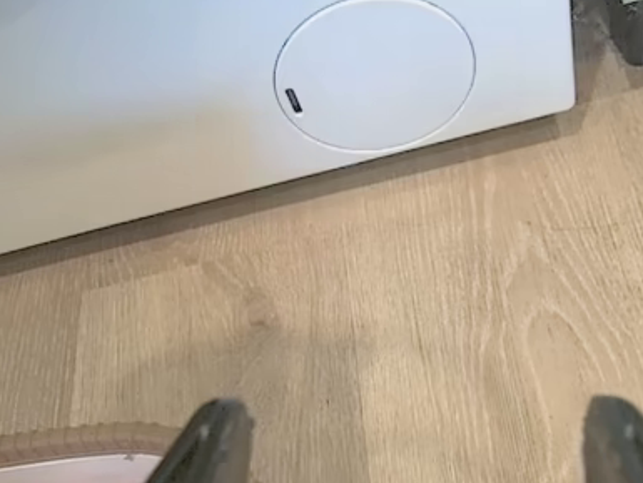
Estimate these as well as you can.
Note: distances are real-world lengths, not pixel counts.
Distance, pixel x=585, y=40 to pixel x=37, y=164?
Answer: 0.352 m
In this picture, how far from the camera is the white washing machine at x=91, y=20?
Answer: 0.413 m
which of pixel x=45, y=418 and pixel x=553, y=403 does the camera see from farther away
Answer: pixel x=45, y=418
At what distance from the camera does pixel x=236, y=243 appear?
Answer: 0.548 m
For this photo, is pixel x=585, y=40 or pixel x=293, y=19 closer to the camera?
Answer: pixel x=293, y=19
More than 0.2 m between the camera and pixel x=431, y=234?
Answer: yep
Is it more than 0.3 m from the camera to pixel x=37, y=164?
Answer: yep
